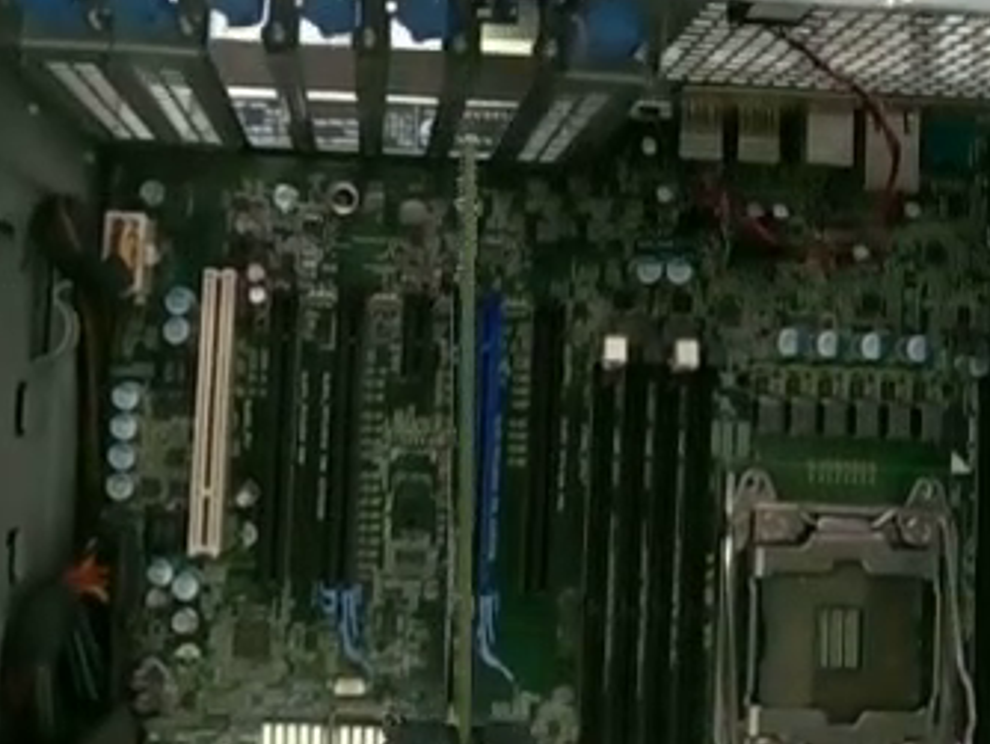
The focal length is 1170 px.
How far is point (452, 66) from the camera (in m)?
0.27
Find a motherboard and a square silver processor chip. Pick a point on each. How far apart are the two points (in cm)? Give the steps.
Motherboard: at (718, 422), depth ≈ 36.6 cm
Square silver processor chip: at (837, 653), depth ≈ 36.1 cm
Gap in the image plane ≈ 8.0 cm
Depth gap = 36.6 - 36.1 = 0.5 cm
Distance = √(gap in the image plane² + depth gap²) = √(8.0² + 0.5²) = 8.0 cm
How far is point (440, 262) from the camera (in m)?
0.37
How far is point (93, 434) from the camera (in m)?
0.36
